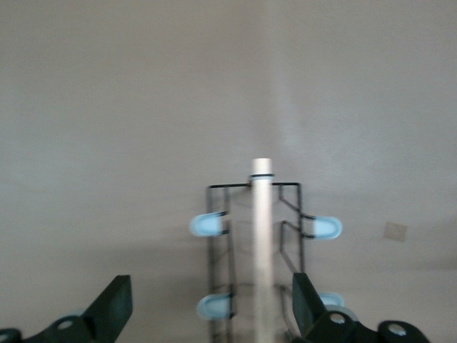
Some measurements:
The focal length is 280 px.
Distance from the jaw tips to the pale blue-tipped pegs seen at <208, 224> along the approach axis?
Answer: About 11.4 centimeters.
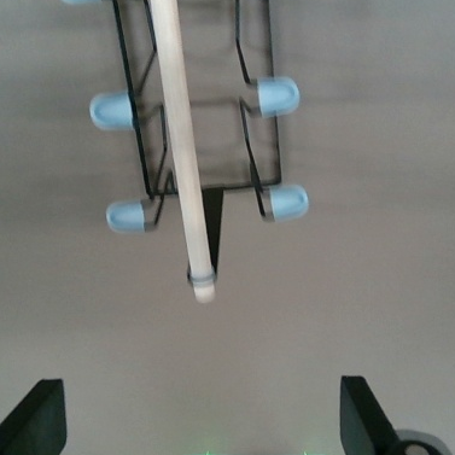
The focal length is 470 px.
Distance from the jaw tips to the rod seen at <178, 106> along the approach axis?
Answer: About 10.3 centimeters.
